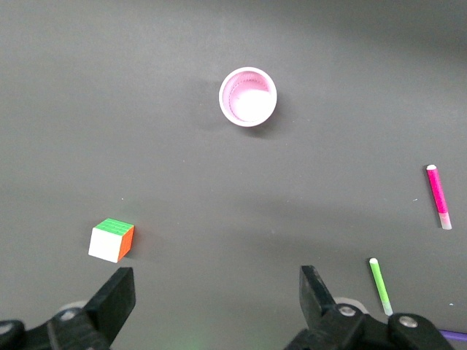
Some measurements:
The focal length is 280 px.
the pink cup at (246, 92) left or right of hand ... Right.
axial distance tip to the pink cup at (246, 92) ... 38 cm.
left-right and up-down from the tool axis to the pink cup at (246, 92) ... Right: 3 cm, up: 19 cm.
